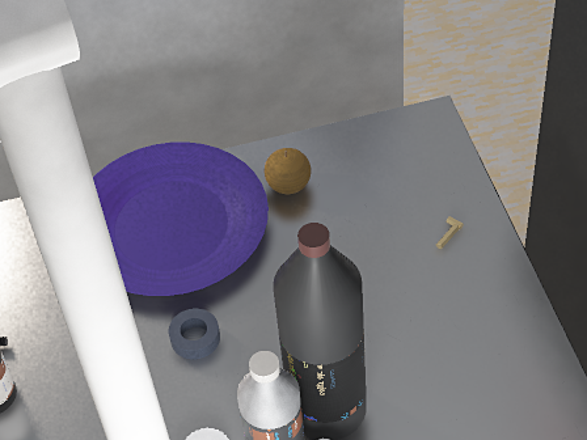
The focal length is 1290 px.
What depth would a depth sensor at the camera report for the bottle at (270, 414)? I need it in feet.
4.2 feet
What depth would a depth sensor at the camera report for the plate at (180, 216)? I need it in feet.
5.4 feet
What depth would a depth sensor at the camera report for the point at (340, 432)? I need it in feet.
4.6 feet
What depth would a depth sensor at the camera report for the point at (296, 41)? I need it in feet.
6.3 feet
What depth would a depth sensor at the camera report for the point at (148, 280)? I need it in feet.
5.1 feet
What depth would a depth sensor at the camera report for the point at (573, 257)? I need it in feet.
6.1 feet
